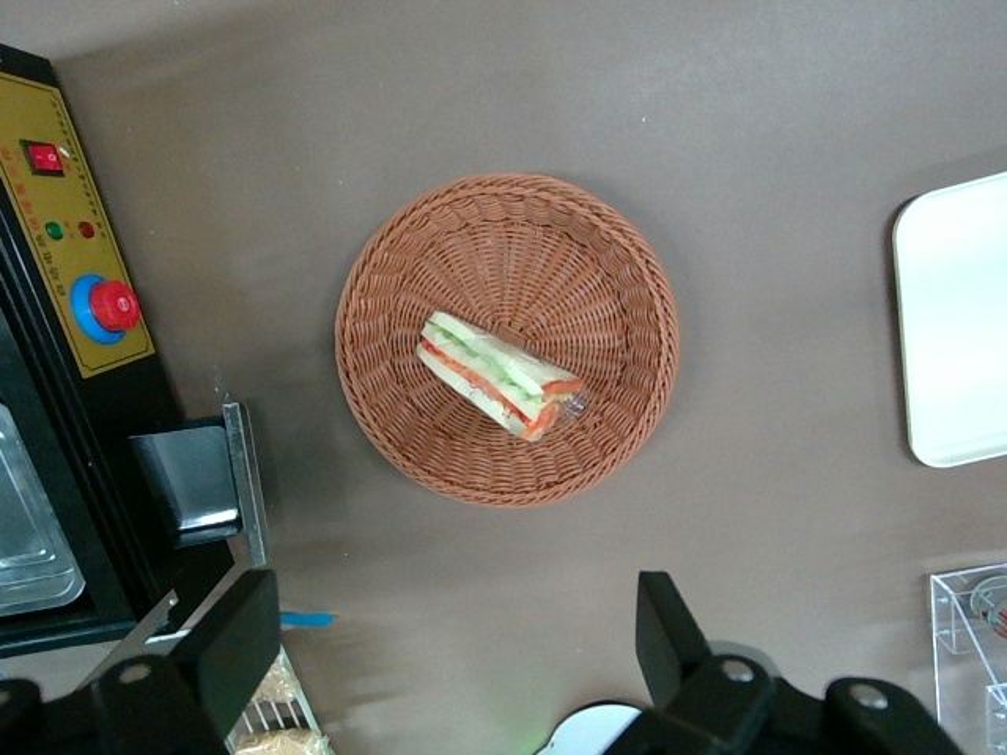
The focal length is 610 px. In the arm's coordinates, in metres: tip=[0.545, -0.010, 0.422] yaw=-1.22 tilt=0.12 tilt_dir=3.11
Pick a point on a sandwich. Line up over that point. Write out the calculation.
Sandwich: at (499, 373)
Spot straight below the gripper: (511, 321)
Offset right in the picture ≈ -0.007 m
Offset up in the picture ≈ -0.028 m
Picture right, in the arm's axes = (cos(yaw), sin(yaw)) = (cos(-1.22), sin(-1.22)) = (0.344, -0.939)
Picture up, in the arm's axes = (-sin(yaw), cos(yaw)) = (0.939, 0.344)
Move = offset right * picture right + offset up * picture up = -0.007 * (0.344, -0.939) + (-0.028) * (0.939, 0.344) = (-0.029, -0.003) m
New position = tip + move = (0.545, -0.010) + (-0.029, -0.003) = (0.516, -0.013) m
Distance to move = sqrt((-0.029)^2 + (-0.003)^2) = 0.029 m
Lined up already (within 0.02 m)? 0.029 >= 0.02, so no
